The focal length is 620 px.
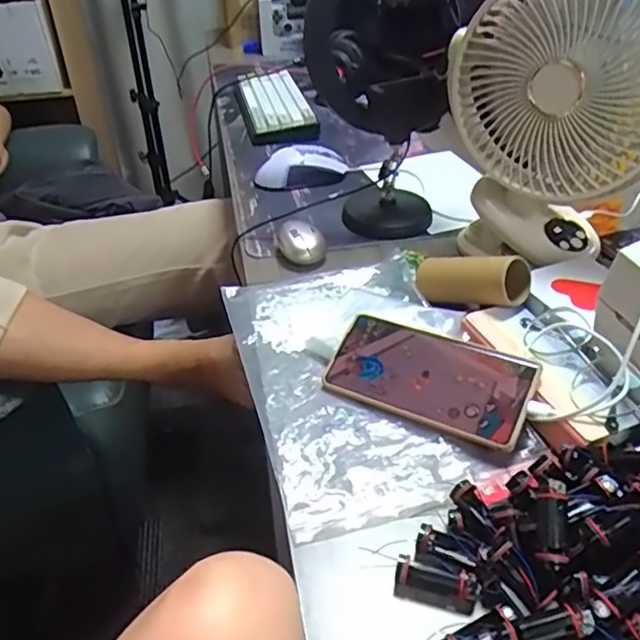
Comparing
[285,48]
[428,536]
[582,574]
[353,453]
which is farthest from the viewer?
[285,48]

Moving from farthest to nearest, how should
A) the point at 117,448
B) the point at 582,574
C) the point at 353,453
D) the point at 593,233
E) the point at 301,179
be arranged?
the point at 117,448 > the point at 301,179 > the point at 593,233 > the point at 353,453 > the point at 582,574

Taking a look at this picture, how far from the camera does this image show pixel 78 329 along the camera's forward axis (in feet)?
2.635

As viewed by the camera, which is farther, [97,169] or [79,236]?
[97,169]

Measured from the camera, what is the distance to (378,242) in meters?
0.708

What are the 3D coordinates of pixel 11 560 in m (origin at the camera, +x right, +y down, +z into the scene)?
(-0.479, 0.373, 0.960)

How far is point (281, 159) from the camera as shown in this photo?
843mm

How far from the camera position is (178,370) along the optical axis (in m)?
0.821

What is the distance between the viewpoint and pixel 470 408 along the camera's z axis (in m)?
0.469

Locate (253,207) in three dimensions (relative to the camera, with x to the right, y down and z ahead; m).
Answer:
(-0.088, -0.148, 0.812)

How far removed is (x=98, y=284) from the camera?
107.5cm

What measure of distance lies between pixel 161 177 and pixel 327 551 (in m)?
1.479

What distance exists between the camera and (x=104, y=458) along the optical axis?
3.374ft

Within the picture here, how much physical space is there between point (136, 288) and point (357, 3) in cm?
66.7

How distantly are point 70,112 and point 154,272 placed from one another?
94.9 cm

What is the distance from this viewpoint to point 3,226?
1187 mm

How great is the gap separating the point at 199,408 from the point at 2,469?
24.25 inches

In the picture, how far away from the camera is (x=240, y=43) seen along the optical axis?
4.754ft

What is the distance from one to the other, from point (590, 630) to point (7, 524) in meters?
0.873

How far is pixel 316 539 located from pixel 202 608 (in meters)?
0.102

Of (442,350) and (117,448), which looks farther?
(117,448)

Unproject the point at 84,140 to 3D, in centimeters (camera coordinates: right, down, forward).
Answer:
(-56.1, -42.8, 147.4)
